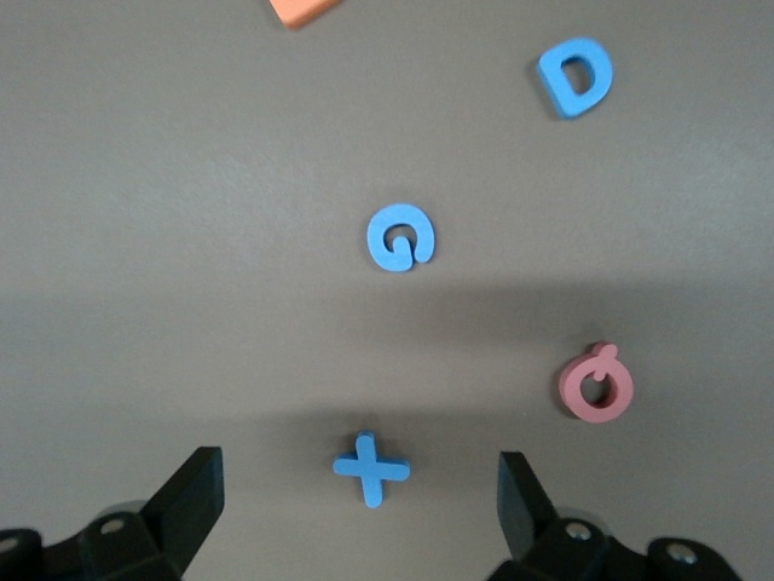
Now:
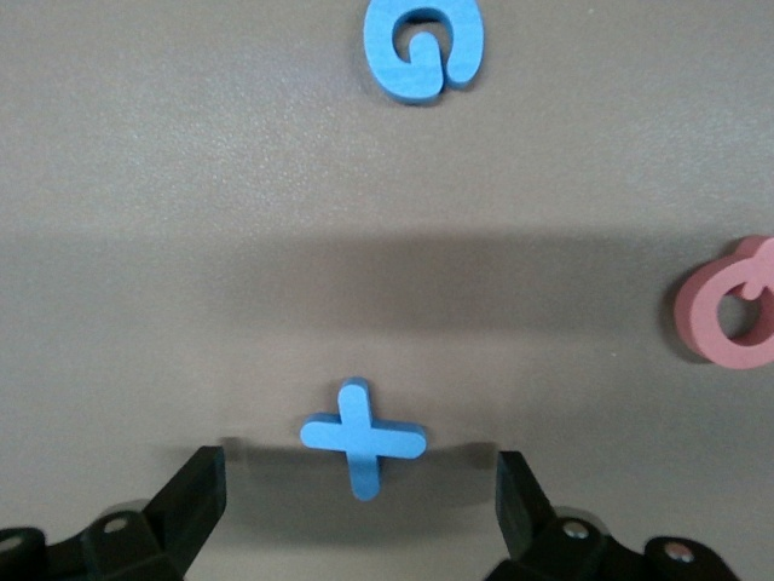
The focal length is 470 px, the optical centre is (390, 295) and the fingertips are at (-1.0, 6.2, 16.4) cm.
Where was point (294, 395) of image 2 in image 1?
[328, 441]
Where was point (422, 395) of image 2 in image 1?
[408, 440]
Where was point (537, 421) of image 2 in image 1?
[480, 457]
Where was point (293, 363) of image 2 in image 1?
[328, 422]
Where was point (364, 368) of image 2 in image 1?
[371, 424]
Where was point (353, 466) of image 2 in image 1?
[365, 486]
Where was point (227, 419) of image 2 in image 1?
[284, 454]
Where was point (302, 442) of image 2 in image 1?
[334, 471]
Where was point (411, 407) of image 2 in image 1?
[401, 448]
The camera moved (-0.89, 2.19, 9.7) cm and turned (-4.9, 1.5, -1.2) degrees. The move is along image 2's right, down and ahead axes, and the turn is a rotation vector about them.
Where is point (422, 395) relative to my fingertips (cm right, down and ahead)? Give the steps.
Match in image 1: (408, 440)
Lens distortion: small
With the camera's turn undone = (408, 440) rotated by (4.9, -1.5, 1.2) degrees = (393, 397)
Parallax in x = 393 - 422 = -29 px
Pixels from centre = 393 - 390 = 3 px
Depth = (focal length * move right - pixels from centre * move ahead) / parallax = (470 * (-0.89) - 3 * 9.7) / (-29) = (-418.3 - 29.1) / (-29) = -447.4 / (-29) = 15.4 cm
Right of the camera = (x - centre x) * depth / focal length = (422 - 390) * 15.4 / 470 = 1.0 cm
Down from the camera = (y - centre y) * depth / focal length = (395 - 295) * 15.4 / 470 = 3.3 cm
Offset = (right, down, depth) - fingertips = (1.0, 3.3, 15.4) - (-1.0, 6.2, 16.4) = (2.0, -2.9, -1.0) cm
Between the fingers? no
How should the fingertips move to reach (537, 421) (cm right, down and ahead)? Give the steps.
Match in image 1: (480, 457)
Lens distortion: small
With the camera's turn undone = (480, 457) rotated by (4.9, -1.5, 1.2) degrees = (462, 414)
Parallax in x = 462 - 537 = -75 px
Pixels from centre = 462 - 390 = 72 px
Depth = (focal length * move right - pixels from centre * move ahead) / parallax = (470 * (-0.89) - 72 * 9.7) / (-75) = (-418.3 - 698.4) / (-75) = -1116.7 / (-75) = 14.9 cm
Right of the camera = (x - centre x) * depth / focal length = (537 - 390) * 14.9 / 470 = 4.7 cm
Down from the camera = (y - centre y) * depth / focal length = (421 - 295) * 14.9 / 470 = 4.0 cm
Offset = (right, down, depth) - fingertips = (4.7, 4.0, 14.9) - (-1.0, 6.2, 16.4) = (5.7, -2.2, -1.5) cm
Between the fingers? no
